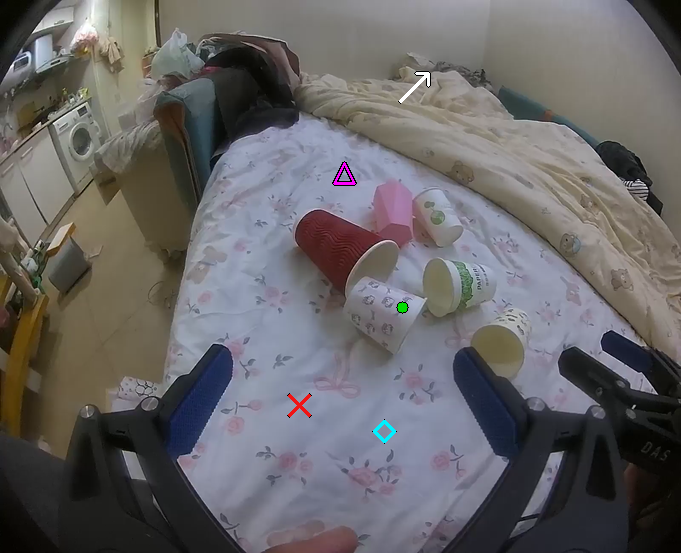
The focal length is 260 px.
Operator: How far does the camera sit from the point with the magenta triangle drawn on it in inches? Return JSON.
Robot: {"estimate_in": 20.3}
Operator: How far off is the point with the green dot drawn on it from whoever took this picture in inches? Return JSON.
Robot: {"estimate_in": 9.7}
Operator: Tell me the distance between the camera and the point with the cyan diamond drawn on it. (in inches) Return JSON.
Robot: {"estimate_in": 8.7}
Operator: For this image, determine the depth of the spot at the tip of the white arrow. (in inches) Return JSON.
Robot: {"estimate_in": 41.1}
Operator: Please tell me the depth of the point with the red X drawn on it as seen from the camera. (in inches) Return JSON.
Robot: {"estimate_in": 9.1}
